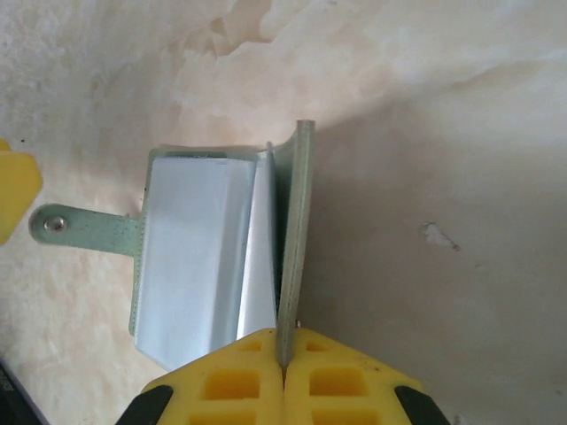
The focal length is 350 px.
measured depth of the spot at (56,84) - 299 mm.
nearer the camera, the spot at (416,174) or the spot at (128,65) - The spot at (416,174).
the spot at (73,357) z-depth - 249 mm.
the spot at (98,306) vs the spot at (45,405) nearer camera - The spot at (98,306).
